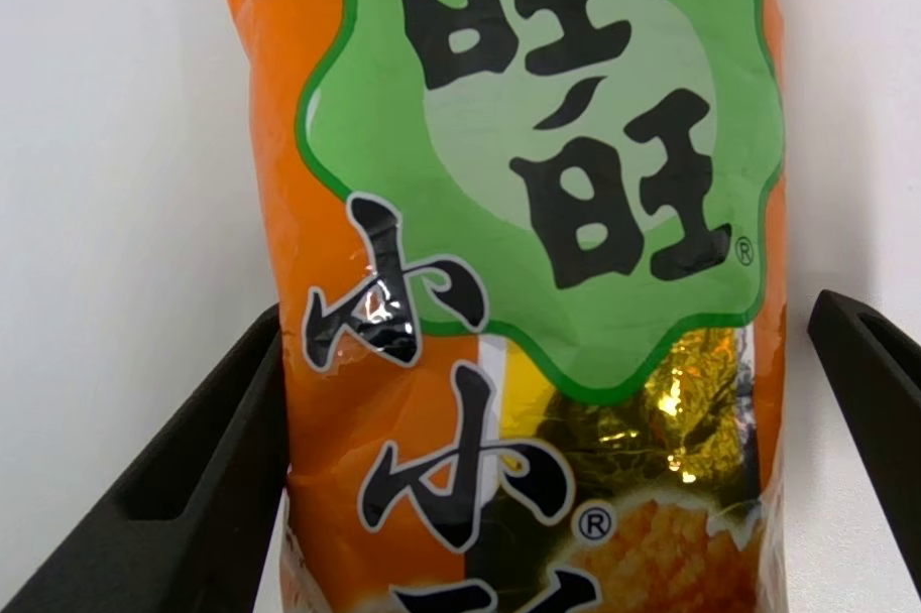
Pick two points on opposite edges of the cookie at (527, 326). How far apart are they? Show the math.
True size ≈ 7.5 cm
Opposite edges: (282, 330), (785, 323)
Apparent size = √((785 - 282)² + (330 - 323)²) = 503 px
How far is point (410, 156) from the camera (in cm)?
8.7
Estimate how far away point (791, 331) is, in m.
0.13
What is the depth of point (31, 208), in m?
0.14
